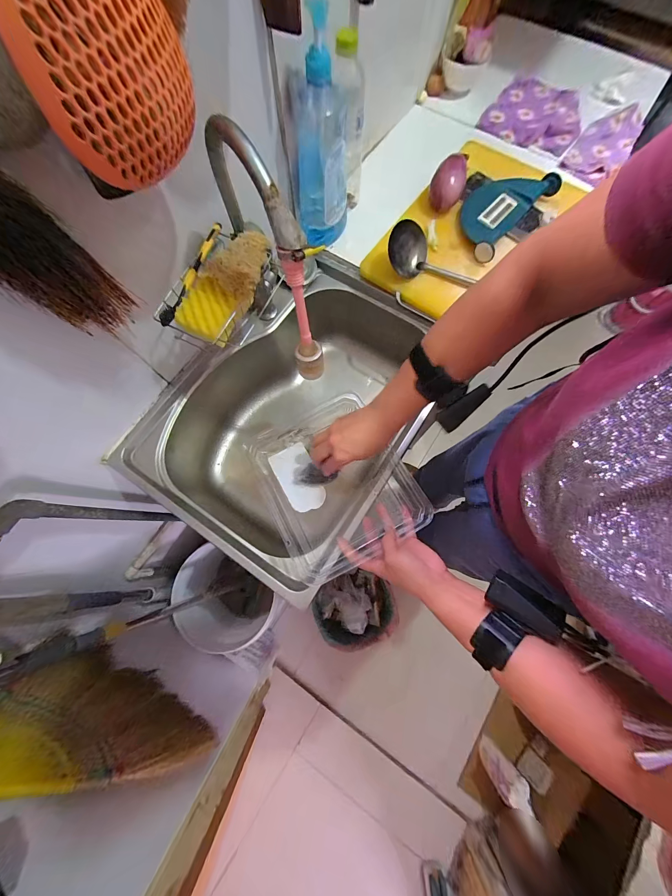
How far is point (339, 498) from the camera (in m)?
0.451
